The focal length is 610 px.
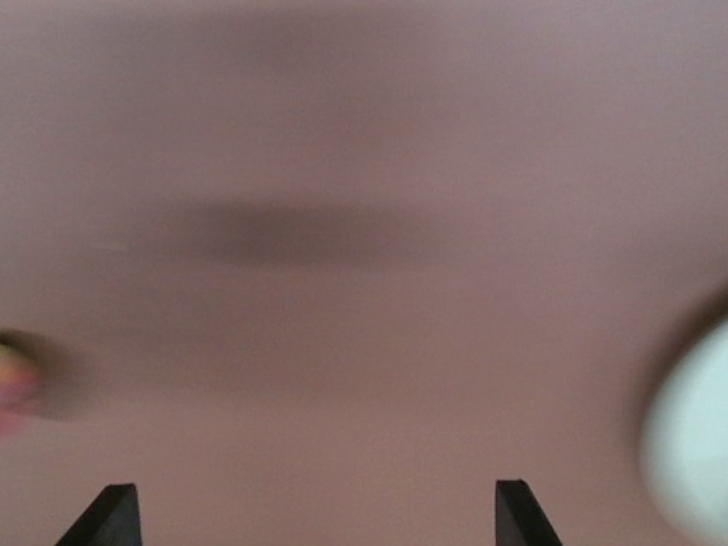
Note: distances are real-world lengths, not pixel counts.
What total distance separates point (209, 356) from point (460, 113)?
0.766ft

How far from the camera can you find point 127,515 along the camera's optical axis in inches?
5.55

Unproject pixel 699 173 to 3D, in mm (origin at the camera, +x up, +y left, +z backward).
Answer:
(52, -177, -319)

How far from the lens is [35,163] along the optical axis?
14.54 inches

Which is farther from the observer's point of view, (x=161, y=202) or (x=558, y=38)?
(x=161, y=202)

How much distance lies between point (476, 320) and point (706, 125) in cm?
16.4

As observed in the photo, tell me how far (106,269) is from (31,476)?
0.749 ft

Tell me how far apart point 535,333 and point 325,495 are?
0.209 m

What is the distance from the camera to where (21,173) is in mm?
374

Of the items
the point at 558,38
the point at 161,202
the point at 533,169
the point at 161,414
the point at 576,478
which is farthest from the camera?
the point at 161,414

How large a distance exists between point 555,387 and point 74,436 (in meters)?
0.365

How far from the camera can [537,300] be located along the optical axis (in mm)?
364

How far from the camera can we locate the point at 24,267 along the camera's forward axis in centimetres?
40.6

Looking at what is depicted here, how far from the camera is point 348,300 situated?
0.382 m

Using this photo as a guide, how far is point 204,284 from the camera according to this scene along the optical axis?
1.284ft

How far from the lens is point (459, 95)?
1.043 feet

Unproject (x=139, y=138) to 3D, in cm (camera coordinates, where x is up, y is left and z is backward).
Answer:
(7.9, 13.2, -35.3)

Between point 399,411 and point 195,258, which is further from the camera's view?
point 399,411

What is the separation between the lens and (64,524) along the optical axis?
0.521 m

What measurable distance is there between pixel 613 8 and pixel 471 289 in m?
0.167

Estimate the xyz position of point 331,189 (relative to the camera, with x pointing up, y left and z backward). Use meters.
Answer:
(0.048, 0.019, -0.351)

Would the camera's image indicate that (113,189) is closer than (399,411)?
Yes

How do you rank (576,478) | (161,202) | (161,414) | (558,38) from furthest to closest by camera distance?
(161,414) → (576,478) → (161,202) → (558,38)
